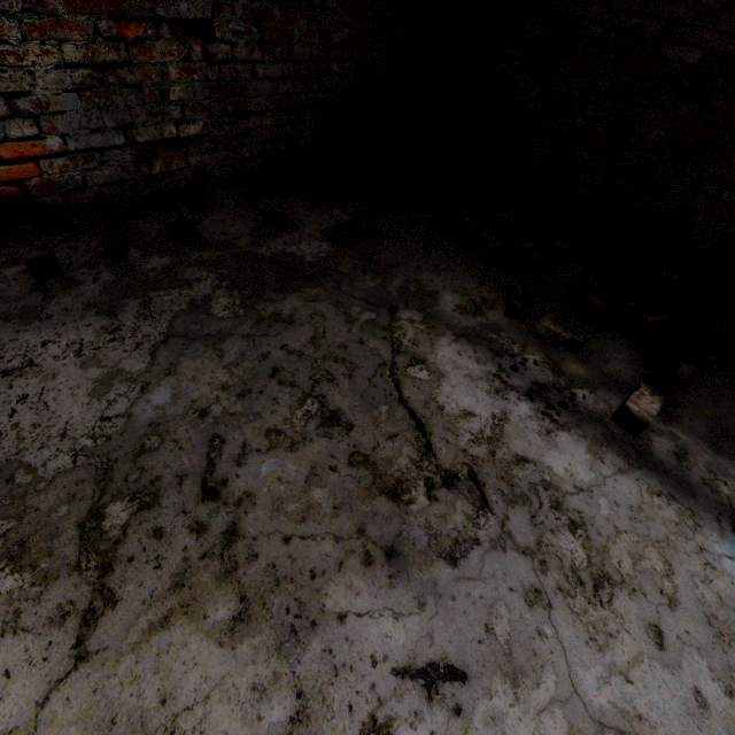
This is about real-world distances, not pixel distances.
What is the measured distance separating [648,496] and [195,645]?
171 cm

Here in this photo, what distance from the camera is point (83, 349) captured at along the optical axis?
1593 mm

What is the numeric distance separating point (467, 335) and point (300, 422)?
104cm

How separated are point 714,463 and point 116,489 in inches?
96.7

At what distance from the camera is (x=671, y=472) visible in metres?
1.60

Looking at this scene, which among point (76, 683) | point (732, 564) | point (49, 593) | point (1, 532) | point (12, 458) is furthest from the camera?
point (732, 564)

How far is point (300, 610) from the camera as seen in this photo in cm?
109

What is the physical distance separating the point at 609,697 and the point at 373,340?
4.97ft

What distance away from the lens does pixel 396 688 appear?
1002 mm

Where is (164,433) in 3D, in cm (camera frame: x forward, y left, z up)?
(139, 77, -25)

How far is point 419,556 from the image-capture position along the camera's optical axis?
4.04 ft

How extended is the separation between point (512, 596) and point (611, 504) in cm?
60

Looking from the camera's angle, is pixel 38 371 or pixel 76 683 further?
pixel 38 371

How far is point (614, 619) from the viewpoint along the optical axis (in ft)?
3.90

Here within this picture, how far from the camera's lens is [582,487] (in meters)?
1.49

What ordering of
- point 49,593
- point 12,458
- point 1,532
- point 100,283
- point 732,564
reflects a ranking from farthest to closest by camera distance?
point 100,283 → point 732,564 → point 12,458 → point 1,532 → point 49,593

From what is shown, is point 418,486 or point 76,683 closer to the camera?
point 76,683

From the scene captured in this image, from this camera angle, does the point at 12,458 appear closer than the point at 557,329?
Yes

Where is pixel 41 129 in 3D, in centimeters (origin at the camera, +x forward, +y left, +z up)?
(195, 172, 126)

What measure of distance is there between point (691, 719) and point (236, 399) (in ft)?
5.84

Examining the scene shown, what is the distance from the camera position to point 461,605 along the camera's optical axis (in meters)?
1.15

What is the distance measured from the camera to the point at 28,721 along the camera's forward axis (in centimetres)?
87

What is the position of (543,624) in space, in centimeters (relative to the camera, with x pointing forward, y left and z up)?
(115, -55, -80)
